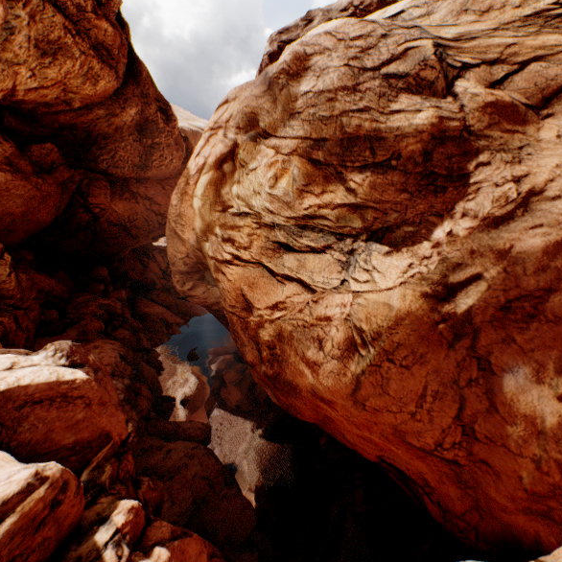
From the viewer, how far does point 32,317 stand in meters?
24.2

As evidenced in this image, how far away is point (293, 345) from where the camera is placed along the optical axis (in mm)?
12960

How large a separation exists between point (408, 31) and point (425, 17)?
3984 mm

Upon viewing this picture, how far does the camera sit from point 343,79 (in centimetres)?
1364

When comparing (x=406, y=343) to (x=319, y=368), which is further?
(x=319, y=368)

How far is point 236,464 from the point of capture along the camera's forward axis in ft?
83.6

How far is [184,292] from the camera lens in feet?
66.0

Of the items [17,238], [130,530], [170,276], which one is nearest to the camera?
[130,530]

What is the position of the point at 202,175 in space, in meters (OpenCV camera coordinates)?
(-4.24, -5.72, 17.02)

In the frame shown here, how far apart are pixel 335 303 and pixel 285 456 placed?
822 inches

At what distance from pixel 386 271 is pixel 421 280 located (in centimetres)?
130

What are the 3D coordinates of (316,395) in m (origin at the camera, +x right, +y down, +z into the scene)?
(1.46, 4.73, 12.51)

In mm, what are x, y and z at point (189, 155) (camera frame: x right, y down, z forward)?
(-9863, -13524, 33836)

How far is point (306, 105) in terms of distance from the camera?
48.0 ft

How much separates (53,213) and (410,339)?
32.7 metres

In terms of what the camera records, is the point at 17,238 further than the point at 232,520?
Yes

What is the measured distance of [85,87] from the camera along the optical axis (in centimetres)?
2218

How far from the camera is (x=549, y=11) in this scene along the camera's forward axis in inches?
564

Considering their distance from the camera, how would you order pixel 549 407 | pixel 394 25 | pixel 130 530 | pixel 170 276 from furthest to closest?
pixel 170 276, pixel 394 25, pixel 549 407, pixel 130 530

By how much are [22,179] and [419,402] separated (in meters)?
32.3

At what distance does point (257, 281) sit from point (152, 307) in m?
31.7

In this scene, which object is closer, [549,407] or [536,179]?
[549,407]

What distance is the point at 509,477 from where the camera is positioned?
10.0 meters
